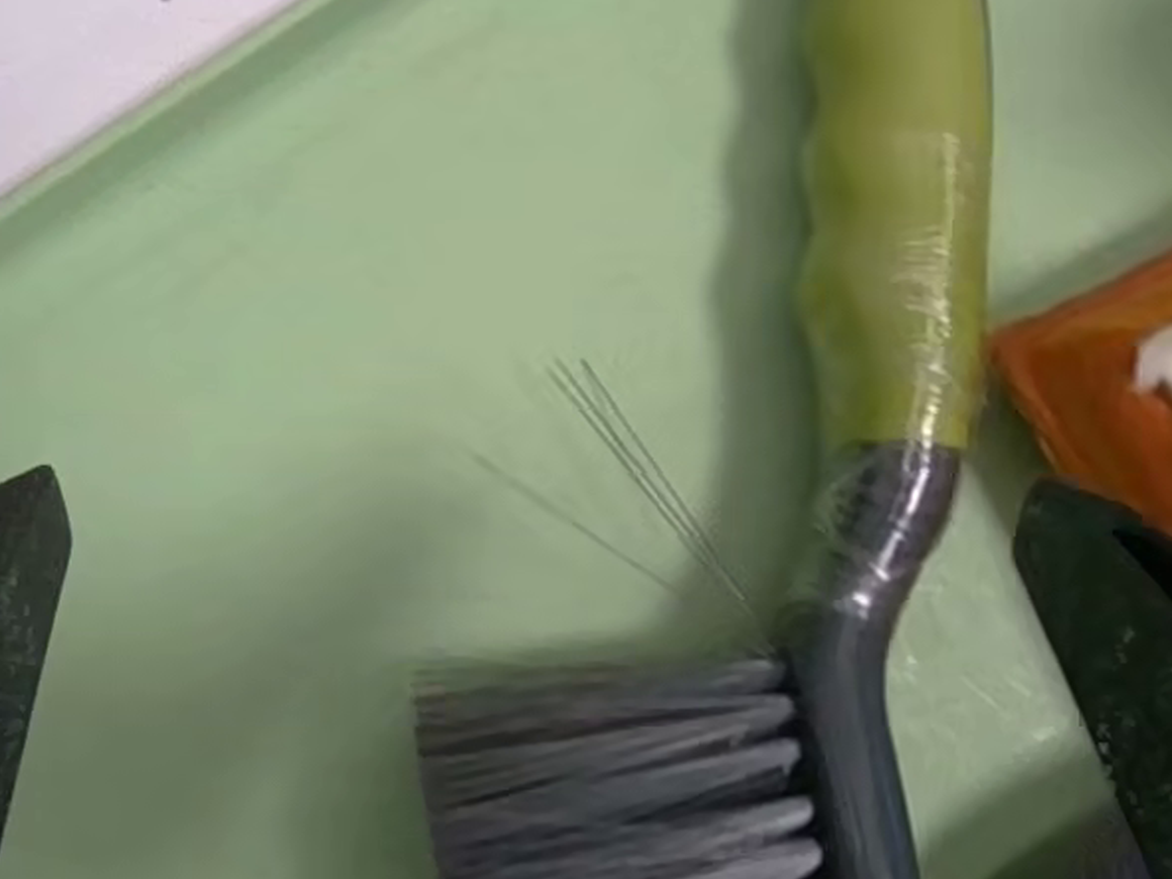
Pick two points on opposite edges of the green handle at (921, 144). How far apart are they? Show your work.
Real size ~ 2.8 cm
Edges: (807, 142), (988, 146)
Apparent size = sqrt((988 - 807)**2 + (146 - 142)**2) = 181 px
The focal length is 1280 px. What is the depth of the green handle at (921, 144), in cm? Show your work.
Distance = focal length * real size / apparent size = 1280 * 2.8 / 181 = 19.8 cm
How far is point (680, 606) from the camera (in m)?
0.224
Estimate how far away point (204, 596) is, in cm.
22.0
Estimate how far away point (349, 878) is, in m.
0.221
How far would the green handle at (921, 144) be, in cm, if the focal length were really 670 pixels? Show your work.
Distance = focal length * real size / apparent size = 670 * 2.8 / 181 = 10.4 cm
